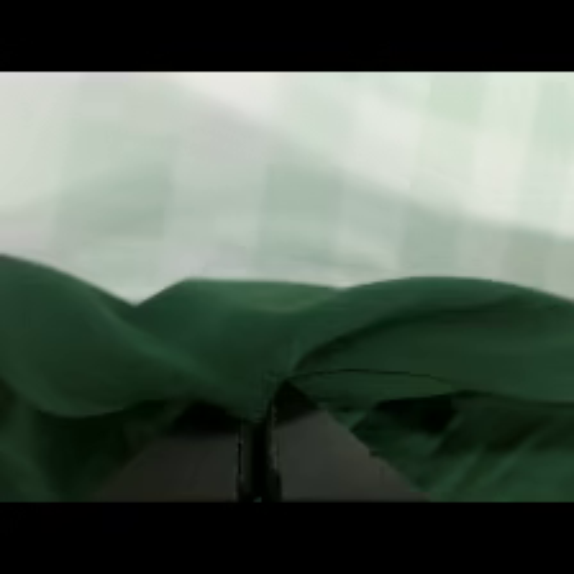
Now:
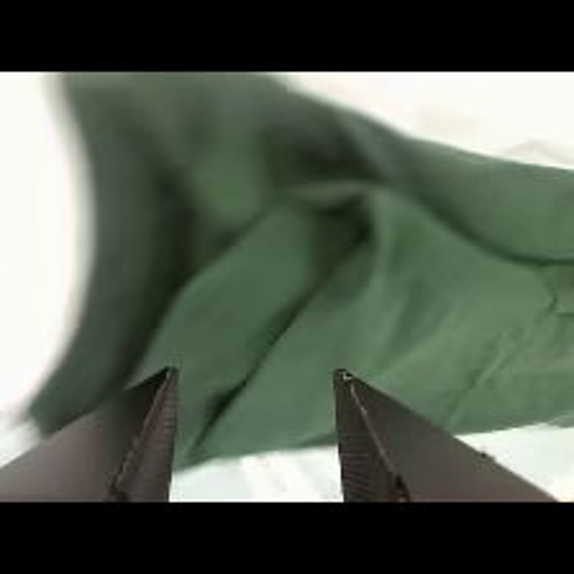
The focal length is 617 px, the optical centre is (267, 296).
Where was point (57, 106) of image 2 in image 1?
out of view
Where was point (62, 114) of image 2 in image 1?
out of view
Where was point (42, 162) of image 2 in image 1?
out of view
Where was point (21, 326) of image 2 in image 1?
out of view
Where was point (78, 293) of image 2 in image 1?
out of view
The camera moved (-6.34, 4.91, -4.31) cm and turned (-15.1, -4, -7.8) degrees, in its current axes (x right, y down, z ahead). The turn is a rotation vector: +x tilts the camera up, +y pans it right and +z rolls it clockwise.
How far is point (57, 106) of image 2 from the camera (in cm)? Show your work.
In image 1: out of view, so can't triangulate
Depth ≈ 21.8 cm
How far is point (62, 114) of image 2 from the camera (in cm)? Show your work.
In image 1: out of view, so can't triangulate
Depth ≈ 22.0 cm
